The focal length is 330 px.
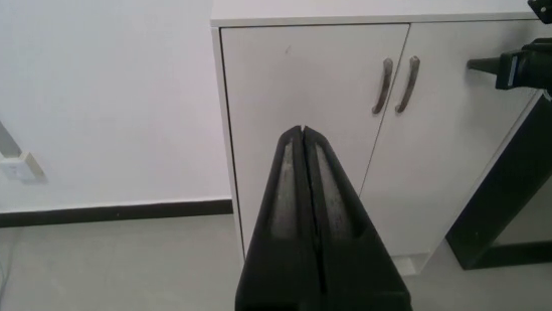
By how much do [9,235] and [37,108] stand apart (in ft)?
1.75

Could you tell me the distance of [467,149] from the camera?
1.966ft

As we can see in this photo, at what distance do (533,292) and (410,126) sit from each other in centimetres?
81.6

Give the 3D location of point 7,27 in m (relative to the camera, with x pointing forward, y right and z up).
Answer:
(0.639, -0.524, 0.250)

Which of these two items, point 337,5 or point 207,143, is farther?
point 207,143

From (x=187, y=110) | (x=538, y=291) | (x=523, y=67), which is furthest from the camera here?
(x=538, y=291)

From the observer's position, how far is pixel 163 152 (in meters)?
0.90

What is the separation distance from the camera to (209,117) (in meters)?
0.83

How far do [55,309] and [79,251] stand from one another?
170 mm

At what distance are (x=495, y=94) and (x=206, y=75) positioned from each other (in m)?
0.56

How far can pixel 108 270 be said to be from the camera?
96.5 cm

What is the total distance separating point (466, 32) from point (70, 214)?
1.13m

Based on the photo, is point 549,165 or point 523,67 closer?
point 523,67

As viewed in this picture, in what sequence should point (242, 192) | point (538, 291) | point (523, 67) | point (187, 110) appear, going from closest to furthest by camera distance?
point (523, 67), point (242, 192), point (187, 110), point (538, 291)

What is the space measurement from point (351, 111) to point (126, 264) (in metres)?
0.83

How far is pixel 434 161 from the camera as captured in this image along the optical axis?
613mm

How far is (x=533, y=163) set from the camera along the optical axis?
0.71m

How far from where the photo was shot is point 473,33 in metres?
0.43

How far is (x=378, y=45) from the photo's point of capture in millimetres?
432

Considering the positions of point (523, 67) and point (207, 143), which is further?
point (207, 143)

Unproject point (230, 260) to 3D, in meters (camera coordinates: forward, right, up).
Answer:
(0.993, -0.135, -0.314)

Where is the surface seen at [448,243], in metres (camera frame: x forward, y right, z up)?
(1.037, 0.544, -0.275)

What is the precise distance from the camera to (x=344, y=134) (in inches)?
21.21
